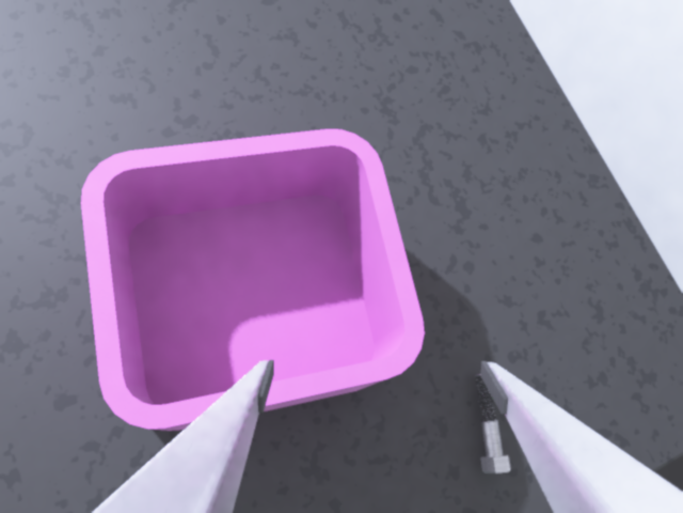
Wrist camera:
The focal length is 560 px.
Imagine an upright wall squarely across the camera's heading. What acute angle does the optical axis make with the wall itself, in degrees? 20°
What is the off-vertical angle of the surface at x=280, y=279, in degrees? 90°
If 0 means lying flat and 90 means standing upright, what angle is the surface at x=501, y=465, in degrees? 2°
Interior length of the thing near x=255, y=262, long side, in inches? 4.1 inches
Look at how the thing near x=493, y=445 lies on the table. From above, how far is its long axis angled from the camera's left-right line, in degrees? 85°
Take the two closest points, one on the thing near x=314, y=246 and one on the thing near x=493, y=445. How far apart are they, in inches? 1.7 inches
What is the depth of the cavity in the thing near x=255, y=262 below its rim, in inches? 2.1 inches
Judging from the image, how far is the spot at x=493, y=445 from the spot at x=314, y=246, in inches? 5.0 inches
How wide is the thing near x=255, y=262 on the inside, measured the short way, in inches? 3.6 inches
